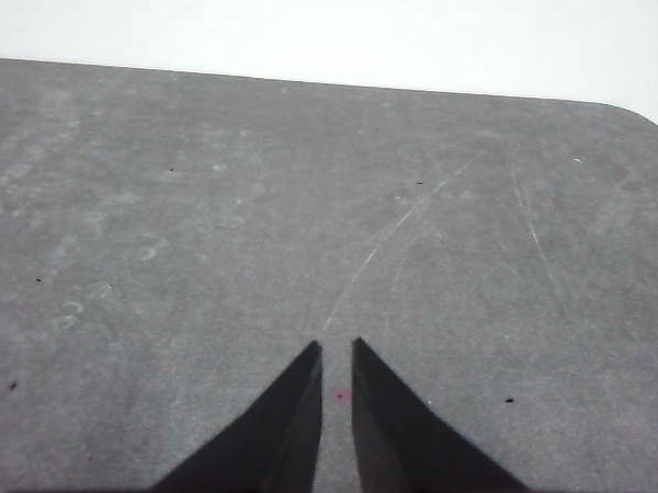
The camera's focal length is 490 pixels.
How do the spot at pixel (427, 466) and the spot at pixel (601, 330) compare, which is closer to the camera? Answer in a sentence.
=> Of the spot at pixel (601, 330) and the spot at pixel (427, 466), the one nearer the lens is the spot at pixel (427, 466).
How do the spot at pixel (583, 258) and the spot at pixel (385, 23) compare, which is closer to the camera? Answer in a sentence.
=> Of the spot at pixel (385, 23) and the spot at pixel (583, 258), the one nearer the lens is the spot at pixel (583, 258).
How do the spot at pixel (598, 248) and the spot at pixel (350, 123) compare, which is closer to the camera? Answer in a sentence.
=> Of the spot at pixel (350, 123) and the spot at pixel (598, 248), the one nearer the lens is the spot at pixel (598, 248).
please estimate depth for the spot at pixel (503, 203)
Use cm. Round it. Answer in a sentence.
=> The estimated depth of the spot at pixel (503, 203) from the camera is 44 cm.
